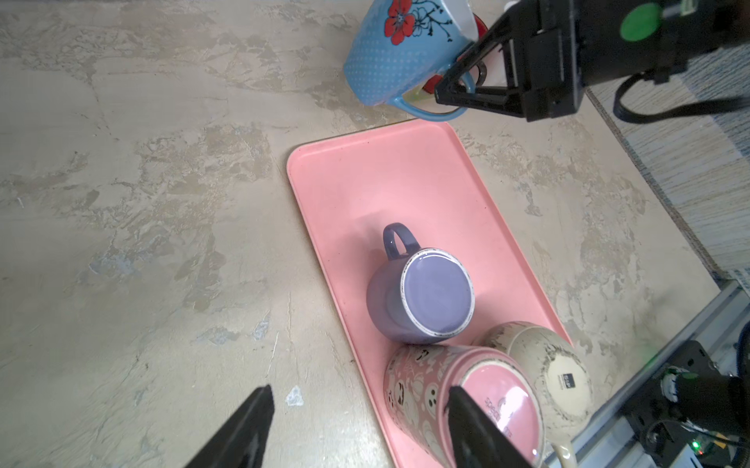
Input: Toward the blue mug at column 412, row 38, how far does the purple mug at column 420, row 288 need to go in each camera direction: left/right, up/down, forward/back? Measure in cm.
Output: 1.3 centimetres left, then 18.8 centimetres up, then 3.1 centimetres back
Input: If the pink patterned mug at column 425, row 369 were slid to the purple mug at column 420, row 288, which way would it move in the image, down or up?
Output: up
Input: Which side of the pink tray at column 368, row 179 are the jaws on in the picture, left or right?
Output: left
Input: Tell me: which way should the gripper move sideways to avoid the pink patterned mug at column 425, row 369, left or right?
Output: left
